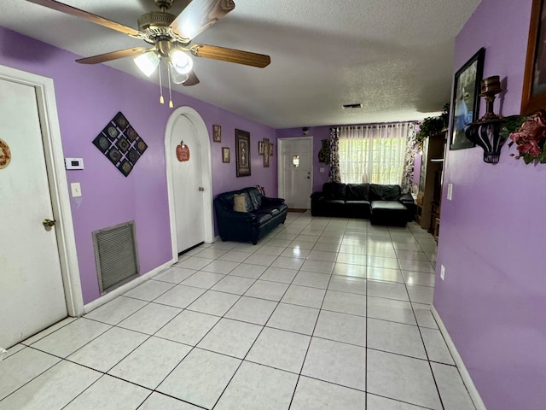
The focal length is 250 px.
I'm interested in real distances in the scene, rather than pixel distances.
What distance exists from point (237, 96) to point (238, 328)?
3.05m

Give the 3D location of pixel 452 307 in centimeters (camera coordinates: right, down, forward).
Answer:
(132, 75, 185)

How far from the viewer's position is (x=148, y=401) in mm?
1460

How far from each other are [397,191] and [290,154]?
302 centimetres

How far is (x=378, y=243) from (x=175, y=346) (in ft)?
11.3

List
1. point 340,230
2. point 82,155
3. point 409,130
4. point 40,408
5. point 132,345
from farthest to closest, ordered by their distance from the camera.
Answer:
point 409,130 > point 340,230 > point 82,155 > point 132,345 > point 40,408

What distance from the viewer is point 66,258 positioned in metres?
2.22

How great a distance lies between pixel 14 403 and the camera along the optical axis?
1.46 metres

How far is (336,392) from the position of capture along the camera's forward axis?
151 centimetres

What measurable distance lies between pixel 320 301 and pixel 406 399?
1.11 m

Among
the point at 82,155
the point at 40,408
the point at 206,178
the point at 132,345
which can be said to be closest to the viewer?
the point at 40,408

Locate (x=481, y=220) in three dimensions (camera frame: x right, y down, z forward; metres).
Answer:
(1.21, 0.09, 1.47)

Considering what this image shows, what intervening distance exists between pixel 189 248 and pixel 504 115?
392 centimetres

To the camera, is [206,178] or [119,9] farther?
[206,178]

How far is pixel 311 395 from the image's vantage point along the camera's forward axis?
1485 mm

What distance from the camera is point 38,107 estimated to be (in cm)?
202

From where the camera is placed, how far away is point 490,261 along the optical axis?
1.35 metres

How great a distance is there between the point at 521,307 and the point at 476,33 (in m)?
1.66

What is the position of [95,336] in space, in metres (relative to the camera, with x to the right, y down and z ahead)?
(-1.44, 1.06, 2.04)

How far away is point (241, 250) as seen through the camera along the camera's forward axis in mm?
3986

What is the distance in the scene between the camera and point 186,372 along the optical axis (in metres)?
1.67

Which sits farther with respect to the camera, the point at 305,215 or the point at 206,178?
the point at 305,215

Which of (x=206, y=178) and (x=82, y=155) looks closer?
(x=82, y=155)
